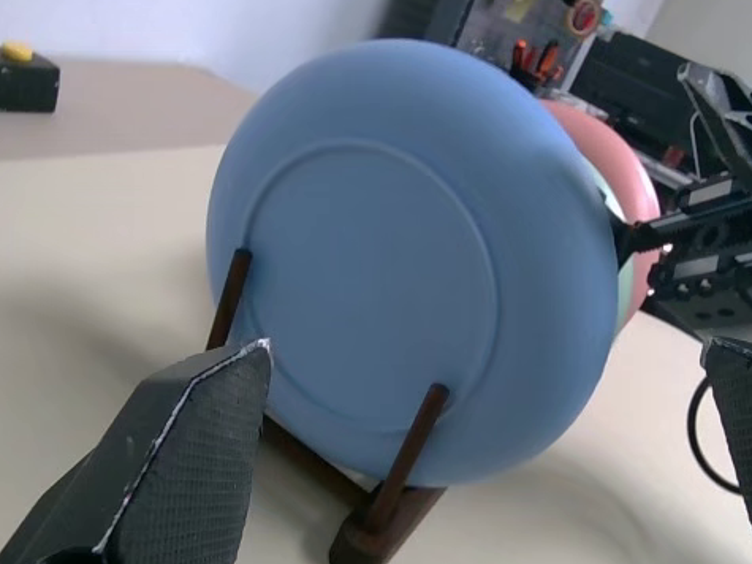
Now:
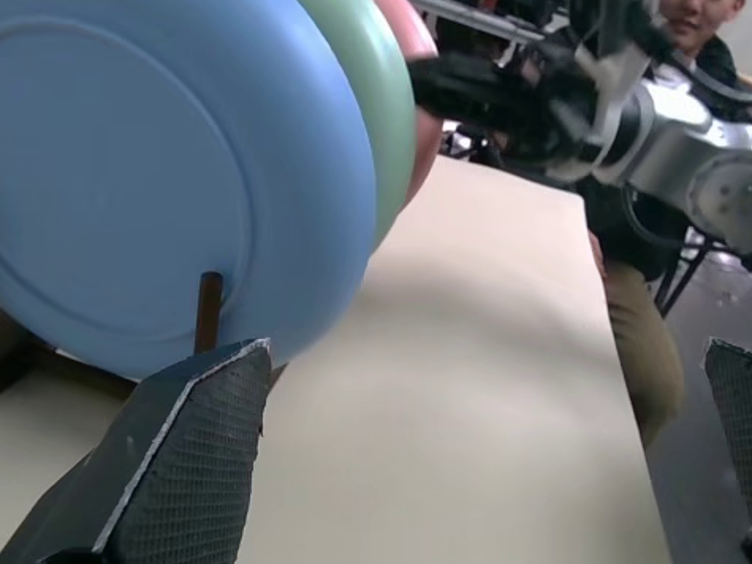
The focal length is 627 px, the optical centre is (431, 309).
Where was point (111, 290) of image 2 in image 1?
[342, 376]
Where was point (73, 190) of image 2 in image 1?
[341, 285]
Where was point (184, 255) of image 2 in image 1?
[419, 362]
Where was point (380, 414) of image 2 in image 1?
[539, 551]
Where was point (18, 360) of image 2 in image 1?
hidden
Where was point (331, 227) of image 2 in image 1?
[563, 367]
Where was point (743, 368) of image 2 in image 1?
on the gripper
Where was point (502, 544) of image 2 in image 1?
out of view
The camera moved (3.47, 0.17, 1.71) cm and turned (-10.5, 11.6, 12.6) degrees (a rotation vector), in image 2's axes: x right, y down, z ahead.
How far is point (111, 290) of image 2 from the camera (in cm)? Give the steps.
Same point in image 1: (342, 376)
Lens distortion: small
Corrected for the turn = (342, 376) rotated by (10.5, -11.6, -12.6) degrees = (213, 295)
Disparity in x = 213 - 111 = 102 px
Pixels from centre = 213 - 431 = -218 px
Depth = (focal length × move right - pixels from centre × move ahead) / disparity = (627 × 3.47 - (-218) × 1.71) / 102 = (2175.69 - (-372.78)) / 102 = 2548.47 / 102 = 25.0 cm
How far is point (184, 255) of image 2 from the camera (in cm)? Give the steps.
Same point in image 1: (419, 362)
Lens distortion: small
Corrected for the turn = (419, 362) rotated by (10.5, -11.6, -12.6) degrees = (290, 263)
Disparity in x = 290 - 184 = 106 px
Pixels from centre = 290 - 431 = -141 px
Depth = (focal length × move right - pixels from centre × move ahead) / disparity = (627 × 3.47 - (-141) × 1.71) / 106 = (2175.69 - (-241.11)) / 106 = 2416.8 / 106 = 22.8 cm
